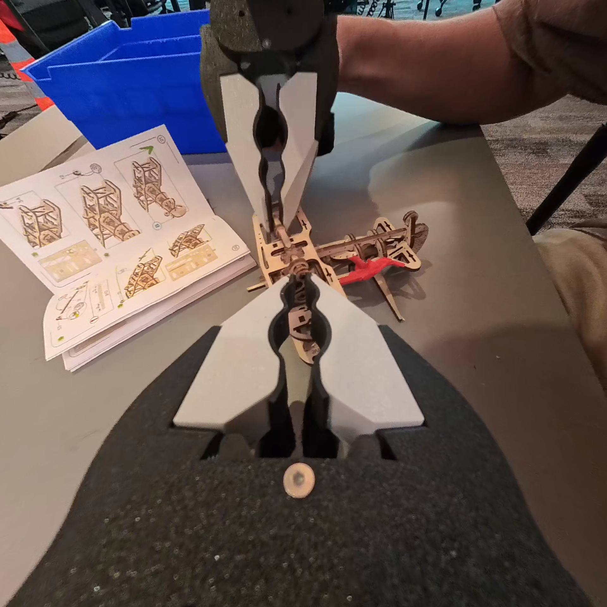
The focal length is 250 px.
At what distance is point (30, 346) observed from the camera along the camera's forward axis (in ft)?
0.679

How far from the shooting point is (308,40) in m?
0.159

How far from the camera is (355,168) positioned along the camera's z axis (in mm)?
302

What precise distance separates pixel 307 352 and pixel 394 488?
11.7 centimetres

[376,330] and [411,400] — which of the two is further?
[376,330]

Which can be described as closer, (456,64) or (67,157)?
(456,64)

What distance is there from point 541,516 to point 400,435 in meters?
0.138

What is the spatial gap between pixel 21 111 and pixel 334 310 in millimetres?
3649

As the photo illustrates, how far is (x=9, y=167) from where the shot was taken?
1.246ft

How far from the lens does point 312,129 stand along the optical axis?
16.9cm

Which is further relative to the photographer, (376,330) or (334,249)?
(334,249)

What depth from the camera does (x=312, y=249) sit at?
0.572ft

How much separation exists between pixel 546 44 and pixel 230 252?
0.336 meters

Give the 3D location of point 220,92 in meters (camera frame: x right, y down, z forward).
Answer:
(-0.055, -0.141, 0.170)

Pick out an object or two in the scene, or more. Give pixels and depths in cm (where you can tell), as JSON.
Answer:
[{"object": "grey table", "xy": [443, 197], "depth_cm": 26.2}, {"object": "wooden model plane", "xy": [331, 259]}, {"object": "open instruction booklet", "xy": [115, 236], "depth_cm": 24.2}, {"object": "blue bin", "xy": [125, 92], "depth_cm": 29.0}]

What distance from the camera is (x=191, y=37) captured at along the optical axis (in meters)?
0.389

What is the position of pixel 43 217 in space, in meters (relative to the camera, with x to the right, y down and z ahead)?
(-0.222, -0.074, 0.218)

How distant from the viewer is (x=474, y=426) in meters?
0.063
